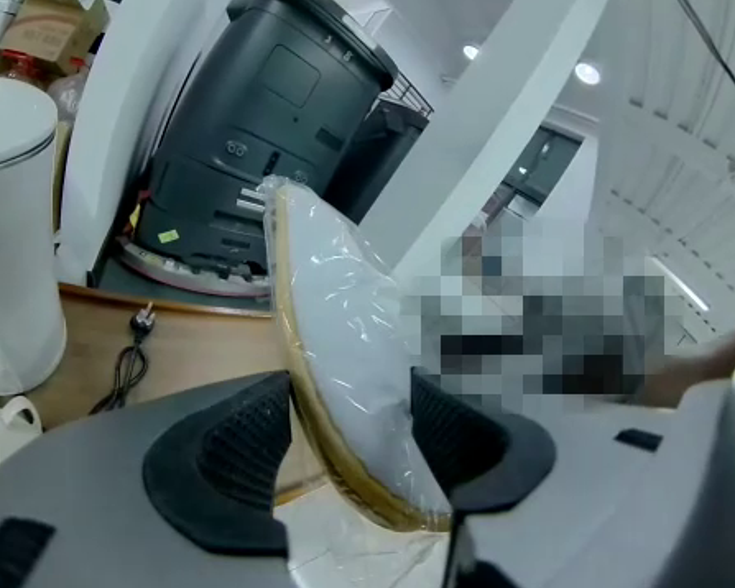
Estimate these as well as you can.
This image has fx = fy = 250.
> depth of the surface at (421, 81)
4581 mm
> how far away is the surface at (362, 211) from the camera in this shot
1099 mm
> Along the viewing direction, how far away is the surface at (300, 127)?
608 mm
> Where along the depth axis is the surface at (484, 135), counting from the camera?
574 mm
